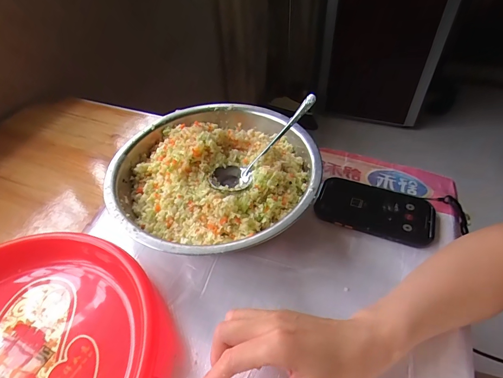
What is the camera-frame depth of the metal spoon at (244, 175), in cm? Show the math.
Opposite edges: (210, 184), (316, 99)
Real size across the line of sight ≈ 17.4 cm
Size in pixels = sqrt((316 - 210)^2 + (184 - 99)^2) = 136 px
Focal length ≈ 310 px
Depth = focal length * real size / size in pixels = 310 * 17.4 / 136 = 39.7 cm
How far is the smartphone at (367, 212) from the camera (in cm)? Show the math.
Opposite edges: (317, 197), (435, 227)
Real size across the line of sight ≈ 17.1 cm
Size in pixels = sqrt((435 - 317)^2 + (227 - 197)^2) = 122 px
Depth = focal length * real size / size in pixels = 310 * 17.1 / 122 = 43.5 cm
